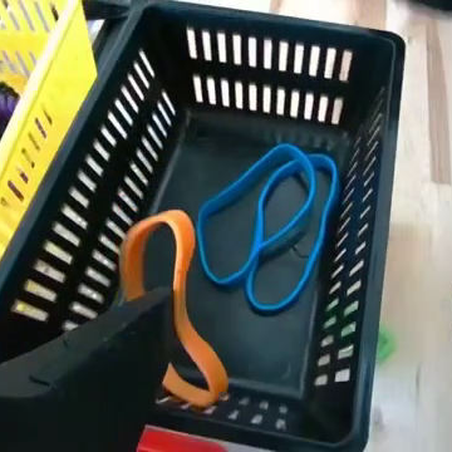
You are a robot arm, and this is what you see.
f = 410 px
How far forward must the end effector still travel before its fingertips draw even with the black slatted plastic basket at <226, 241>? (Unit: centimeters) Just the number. 8.0
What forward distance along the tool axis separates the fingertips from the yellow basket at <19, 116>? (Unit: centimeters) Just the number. 5.0
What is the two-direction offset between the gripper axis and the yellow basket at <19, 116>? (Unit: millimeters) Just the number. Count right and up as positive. -103, 45
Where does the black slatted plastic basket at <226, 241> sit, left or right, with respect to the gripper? left
